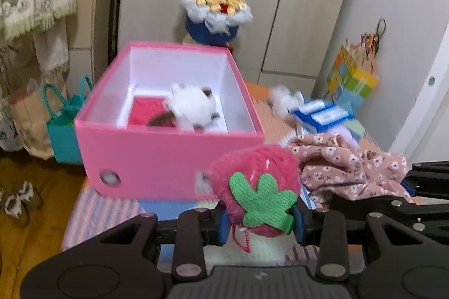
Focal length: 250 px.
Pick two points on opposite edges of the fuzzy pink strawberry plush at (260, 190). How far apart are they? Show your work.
Real size ~ 5.3 cm
Edges: (243, 149), (280, 235)
Size in pixels = sqrt((280 - 243)**2 + (235 - 149)**2) = 94 px
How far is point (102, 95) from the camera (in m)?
0.278
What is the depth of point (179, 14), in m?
0.923
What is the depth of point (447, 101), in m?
0.718
